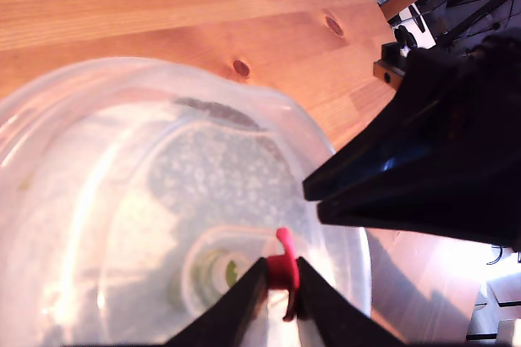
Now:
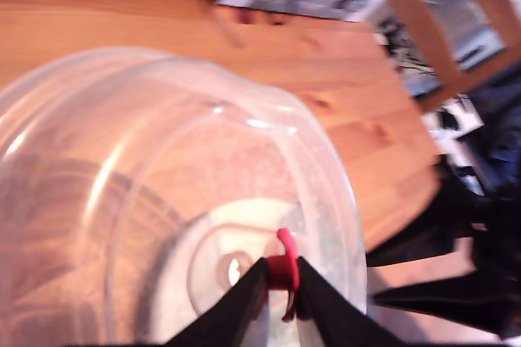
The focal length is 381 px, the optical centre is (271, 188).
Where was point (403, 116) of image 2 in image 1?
[359, 12]
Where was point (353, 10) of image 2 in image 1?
out of view
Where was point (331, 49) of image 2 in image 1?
out of view
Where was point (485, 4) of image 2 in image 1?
out of view
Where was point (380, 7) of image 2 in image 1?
out of view
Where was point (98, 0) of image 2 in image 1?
out of view
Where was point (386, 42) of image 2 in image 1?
out of view
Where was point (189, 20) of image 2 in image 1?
out of view
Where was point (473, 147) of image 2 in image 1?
hidden
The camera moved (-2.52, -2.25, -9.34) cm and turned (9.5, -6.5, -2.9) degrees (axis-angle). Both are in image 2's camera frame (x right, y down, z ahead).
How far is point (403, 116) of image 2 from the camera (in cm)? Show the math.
Match in image 1: (359, 12)
Lens distortion: small
With the camera's turn undone = (359, 12) rotated by (-9.5, 6.5, 2.9) degrees = (406, 85)
Parallax in y = 85 - 116 = -31 px
Pixels from centre = 85 - 188 = -103 px
Depth = (focal length · move down - pixels from centre · move ahead) / parallax = (381 · (-2.25) - (-103) · (-9.34)) / (-31) = (-857.25 - 962.02) / (-31) = -1819.27 / (-31) = 58.7 cm
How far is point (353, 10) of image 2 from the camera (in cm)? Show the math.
Match in image 1: out of view, so can't triangulate
Depth ≈ 57.4 cm
